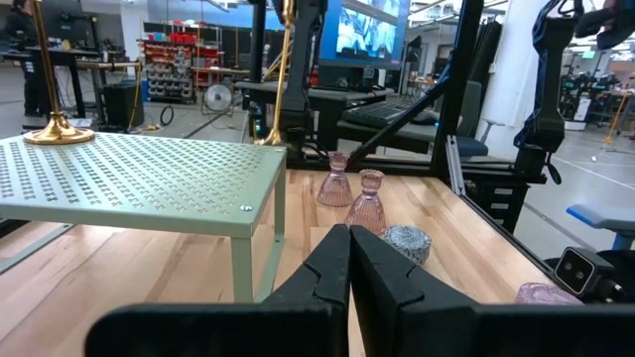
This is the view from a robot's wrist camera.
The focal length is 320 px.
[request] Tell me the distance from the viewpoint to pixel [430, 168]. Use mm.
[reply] 741 millimetres.
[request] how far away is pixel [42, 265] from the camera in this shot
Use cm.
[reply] 37.0 centimetres.
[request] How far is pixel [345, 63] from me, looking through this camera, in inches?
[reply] 44.5 inches.
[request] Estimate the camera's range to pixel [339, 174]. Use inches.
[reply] 22.2 inches.
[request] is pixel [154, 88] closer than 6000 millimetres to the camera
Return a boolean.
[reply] True
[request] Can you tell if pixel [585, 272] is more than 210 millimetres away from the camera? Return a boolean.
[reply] True
